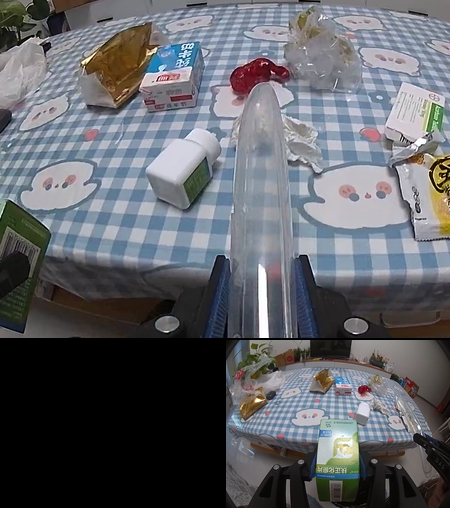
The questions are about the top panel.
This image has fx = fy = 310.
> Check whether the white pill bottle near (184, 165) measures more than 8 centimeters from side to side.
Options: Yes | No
No
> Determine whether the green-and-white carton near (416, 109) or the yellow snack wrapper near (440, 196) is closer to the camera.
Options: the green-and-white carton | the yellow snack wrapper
the yellow snack wrapper
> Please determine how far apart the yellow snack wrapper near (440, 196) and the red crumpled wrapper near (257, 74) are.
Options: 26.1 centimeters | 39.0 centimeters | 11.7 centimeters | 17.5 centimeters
26.1 centimeters
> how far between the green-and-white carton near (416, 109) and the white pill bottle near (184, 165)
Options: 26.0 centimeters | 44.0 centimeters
26.0 centimeters
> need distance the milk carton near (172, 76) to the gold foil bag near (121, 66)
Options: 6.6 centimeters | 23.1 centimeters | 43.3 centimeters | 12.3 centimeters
12.3 centimeters
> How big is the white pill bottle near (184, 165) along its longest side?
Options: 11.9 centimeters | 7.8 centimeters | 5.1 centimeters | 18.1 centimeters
7.8 centimeters
